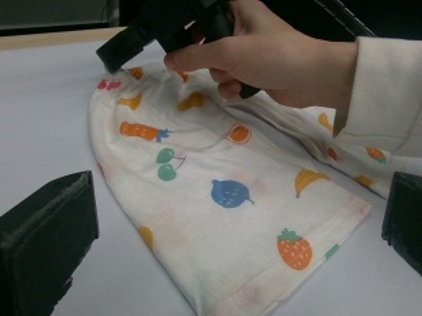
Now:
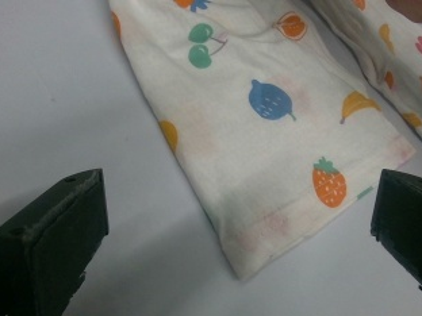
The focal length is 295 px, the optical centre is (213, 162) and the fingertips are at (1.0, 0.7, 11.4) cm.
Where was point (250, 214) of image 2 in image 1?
[223, 289]
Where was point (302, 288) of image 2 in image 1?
out of view
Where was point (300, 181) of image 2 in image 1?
[267, 253]
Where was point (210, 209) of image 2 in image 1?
[186, 291]
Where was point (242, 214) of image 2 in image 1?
[215, 289]
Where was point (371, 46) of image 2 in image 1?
[310, 132]
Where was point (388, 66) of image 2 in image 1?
[328, 144]
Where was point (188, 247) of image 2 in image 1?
out of view
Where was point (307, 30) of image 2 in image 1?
[252, 133]
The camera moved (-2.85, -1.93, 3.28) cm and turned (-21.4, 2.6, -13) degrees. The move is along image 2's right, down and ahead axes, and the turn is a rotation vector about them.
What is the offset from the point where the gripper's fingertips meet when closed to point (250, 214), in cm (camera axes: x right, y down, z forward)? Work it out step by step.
In image 1: (223, 289)
Lens distortion: small
With the camera's turn undone = (223, 289) rotated by (21.4, -2.6, 13) degrees = (195, 170)
Disparity in x = 195 − 250 = -55 px
Pixels from centre = 195 − 213 = -18 px
Depth = (focal length × move right − pixels from centre × move ahead) / disparity = (295 × (-2.85) − (-18) × 3.28) / (-55) = (-840.75 − (-59.04)) / (-55) = -781.71 / (-55) = 14.2 cm
Right of the camera = (x − centre x) × depth / focal length = (250 − 213) × 14.2 / 295 = 1.8 cm
Down from the camera = (y − centre y) × depth / focal length = (214 − 162) × 14.2 / 295 = 2.5 cm
Offset = (right, down, depth) − fingertips = (1.8, 2.5, 14.2) − (1.0, 0.7, 11.4) = (0.8, 1.8, 2.8) cm
Would closing now pinch that exact spot? no
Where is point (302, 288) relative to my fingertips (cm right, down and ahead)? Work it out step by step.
In image 1: out of view, so can't triangulate
Depth by eye ≈ 13.6 cm
Right of the camera = (x − centre x) × depth / focal length = (302 − 213) × 13.6 / 295 = 4.1 cm
Down from the camera = (y − centre y) × depth / focal length = (288 − 162) × 13.6 / 295 = 5.8 cm
Offset = (right, down, depth) − fingertips = (4.1, 5.8, 13.6) − (1.0, 0.7, 11.4) = (3.1, 5.1, 2.2) cm
Would closing now pinch that exact spot? no
